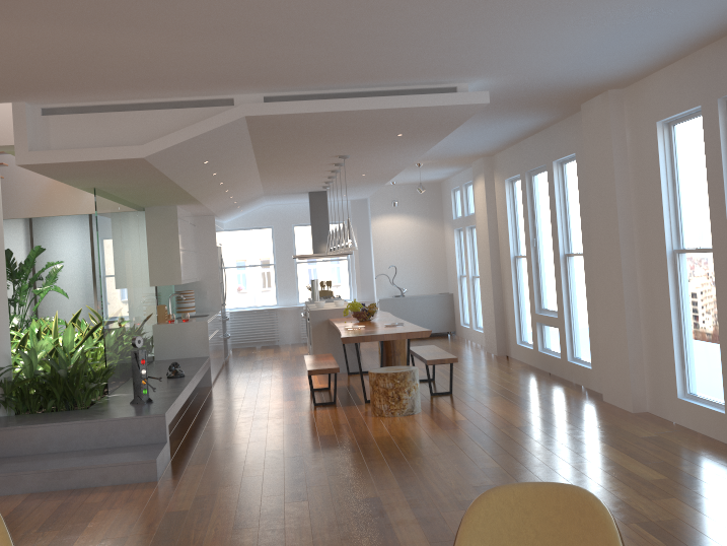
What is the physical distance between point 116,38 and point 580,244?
5761 millimetres

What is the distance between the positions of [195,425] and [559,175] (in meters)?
4.53

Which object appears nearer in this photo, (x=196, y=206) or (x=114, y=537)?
(x=114, y=537)

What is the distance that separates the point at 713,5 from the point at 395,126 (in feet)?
10.0

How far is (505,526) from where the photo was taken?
2647 millimetres

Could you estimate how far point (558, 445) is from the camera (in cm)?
653

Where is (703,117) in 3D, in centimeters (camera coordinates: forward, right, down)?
(612, 233, -107)

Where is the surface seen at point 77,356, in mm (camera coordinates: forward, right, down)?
(8061, -2541, 741)

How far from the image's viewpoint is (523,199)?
1077 centimetres

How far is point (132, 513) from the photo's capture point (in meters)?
5.54

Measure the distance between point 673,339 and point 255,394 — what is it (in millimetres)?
5008

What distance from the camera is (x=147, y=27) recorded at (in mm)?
4612

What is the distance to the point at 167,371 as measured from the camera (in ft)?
30.0

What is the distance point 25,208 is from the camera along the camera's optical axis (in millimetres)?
11571

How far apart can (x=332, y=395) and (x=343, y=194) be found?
18.6 ft

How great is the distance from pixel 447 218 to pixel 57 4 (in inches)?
470

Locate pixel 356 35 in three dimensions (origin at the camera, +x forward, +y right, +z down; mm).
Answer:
(5050, -40, -1347)

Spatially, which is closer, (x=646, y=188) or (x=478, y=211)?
(x=646, y=188)

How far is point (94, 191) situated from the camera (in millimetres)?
8234

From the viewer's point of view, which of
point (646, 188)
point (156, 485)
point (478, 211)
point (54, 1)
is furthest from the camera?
point (478, 211)

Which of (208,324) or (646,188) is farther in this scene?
(208,324)

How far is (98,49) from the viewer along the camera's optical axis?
4.98 m

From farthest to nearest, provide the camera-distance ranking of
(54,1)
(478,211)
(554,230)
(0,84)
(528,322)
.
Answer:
1. (478,211)
2. (528,322)
3. (554,230)
4. (0,84)
5. (54,1)
